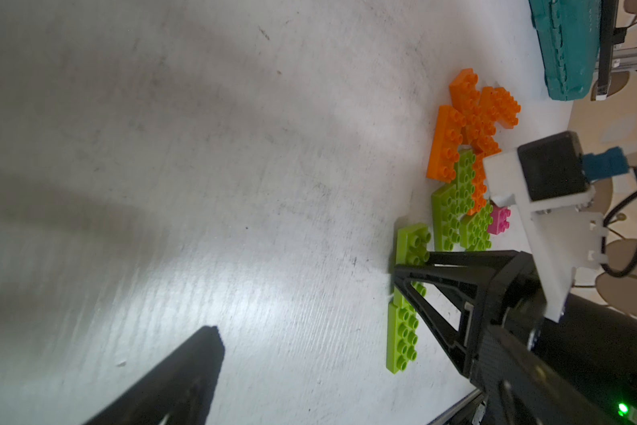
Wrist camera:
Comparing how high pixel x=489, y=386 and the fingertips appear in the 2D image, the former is lower.
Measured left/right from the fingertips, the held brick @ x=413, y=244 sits 5.1 centimeters to the right.
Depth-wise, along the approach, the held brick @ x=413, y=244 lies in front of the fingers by 11.7 centimeters.
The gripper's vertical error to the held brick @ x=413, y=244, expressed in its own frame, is 5.2 centimeters down.
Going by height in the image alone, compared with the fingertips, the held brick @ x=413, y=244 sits higher.
